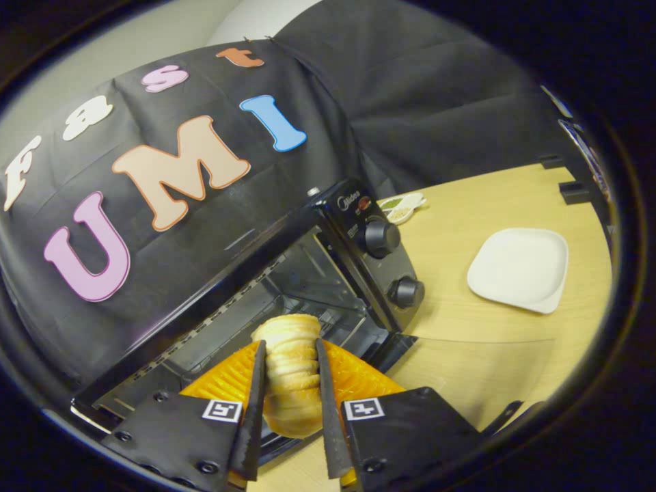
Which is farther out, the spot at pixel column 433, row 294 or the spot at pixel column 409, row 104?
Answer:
The spot at pixel column 409, row 104
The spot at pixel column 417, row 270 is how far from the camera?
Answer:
31.7 cm
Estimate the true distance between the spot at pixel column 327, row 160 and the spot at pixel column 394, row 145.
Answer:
30.1 cm
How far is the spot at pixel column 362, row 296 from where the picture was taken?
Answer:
19.5 cm
